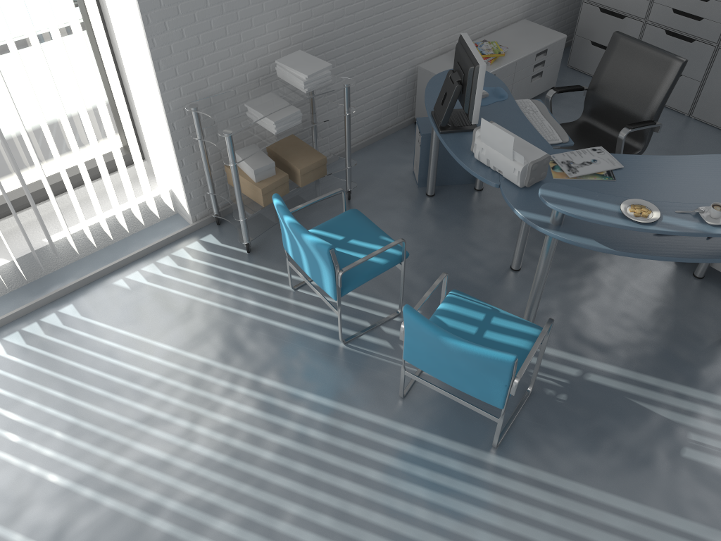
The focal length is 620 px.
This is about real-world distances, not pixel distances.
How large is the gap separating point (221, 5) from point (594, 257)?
255 centimetres

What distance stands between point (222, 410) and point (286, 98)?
170 cm

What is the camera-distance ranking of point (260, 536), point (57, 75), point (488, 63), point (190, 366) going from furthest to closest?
point (488, 63) → point (57, 75) → point (190, 366) → point (260, 536)

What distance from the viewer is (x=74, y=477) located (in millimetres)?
2750

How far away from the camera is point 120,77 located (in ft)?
12.0

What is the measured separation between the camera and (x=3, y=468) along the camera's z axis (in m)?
2.78

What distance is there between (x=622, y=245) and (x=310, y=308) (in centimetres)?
163

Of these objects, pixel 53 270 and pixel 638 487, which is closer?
pixel 638 487

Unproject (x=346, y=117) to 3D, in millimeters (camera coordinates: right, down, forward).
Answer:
(-86, -910, 3709)

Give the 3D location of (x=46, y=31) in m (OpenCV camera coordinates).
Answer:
(-1.68, -1.27, 3.33)

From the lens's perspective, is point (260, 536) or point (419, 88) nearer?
point (260, 536)

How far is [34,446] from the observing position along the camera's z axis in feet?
9.38

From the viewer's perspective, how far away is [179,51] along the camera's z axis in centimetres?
326

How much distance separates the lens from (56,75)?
11.4ft

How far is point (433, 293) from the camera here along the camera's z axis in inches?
140

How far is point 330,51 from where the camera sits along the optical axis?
155 inches

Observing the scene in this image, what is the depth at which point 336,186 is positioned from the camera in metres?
4.07

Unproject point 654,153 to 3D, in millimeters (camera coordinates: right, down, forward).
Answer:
(2136, -847, 4537)

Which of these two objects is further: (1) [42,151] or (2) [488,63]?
(2) [488,63]

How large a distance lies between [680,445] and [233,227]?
8.99 ft

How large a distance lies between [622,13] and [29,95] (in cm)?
429

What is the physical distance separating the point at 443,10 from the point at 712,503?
3482 mm

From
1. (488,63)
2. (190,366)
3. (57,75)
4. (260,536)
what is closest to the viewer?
(260,536)
